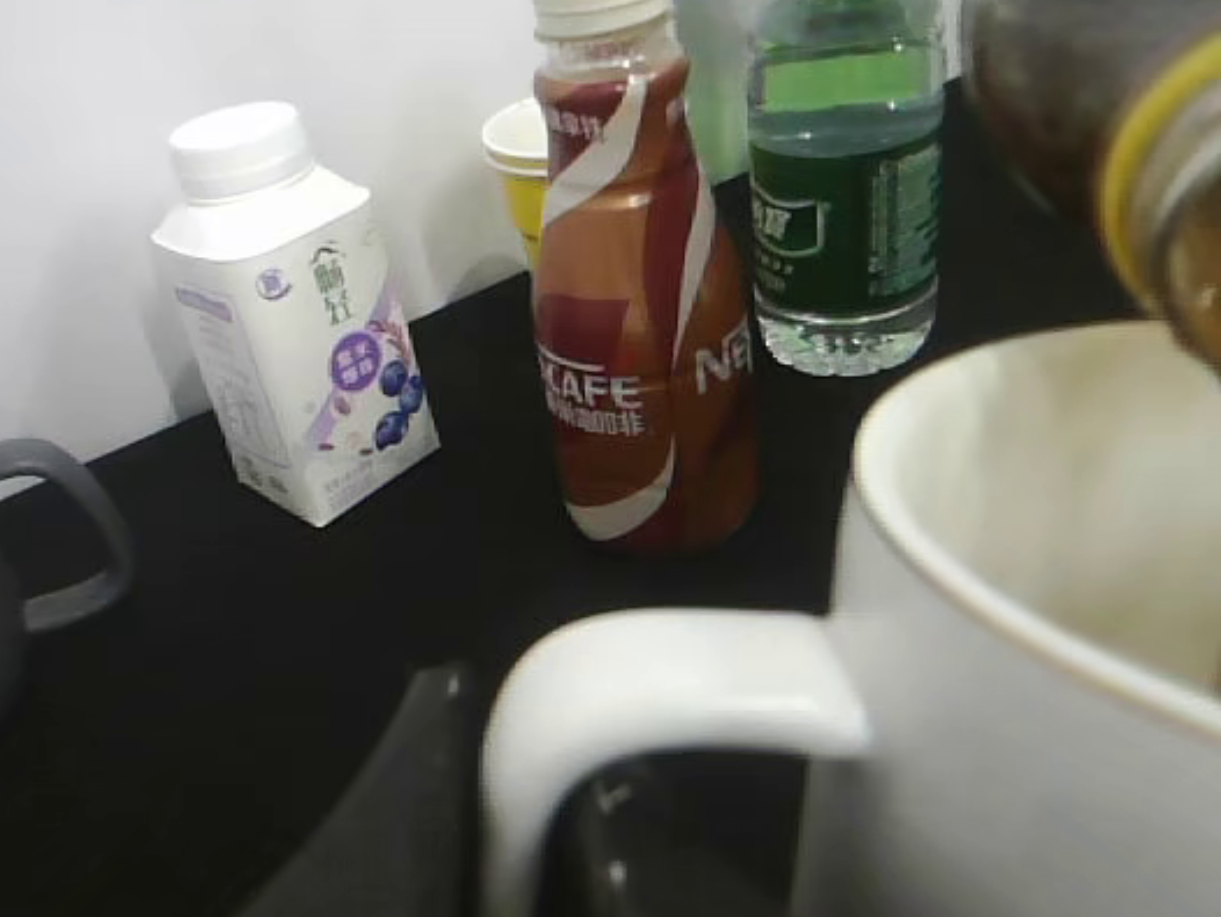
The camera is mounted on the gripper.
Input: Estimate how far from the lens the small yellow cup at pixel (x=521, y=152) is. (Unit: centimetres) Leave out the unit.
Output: 39.0
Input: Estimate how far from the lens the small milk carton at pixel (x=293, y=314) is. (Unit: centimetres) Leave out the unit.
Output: 33.1
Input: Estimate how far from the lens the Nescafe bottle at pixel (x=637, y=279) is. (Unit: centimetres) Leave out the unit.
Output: 27.9
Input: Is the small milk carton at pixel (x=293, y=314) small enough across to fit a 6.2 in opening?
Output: yes
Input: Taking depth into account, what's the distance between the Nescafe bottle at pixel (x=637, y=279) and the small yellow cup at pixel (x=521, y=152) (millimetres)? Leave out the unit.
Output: 128
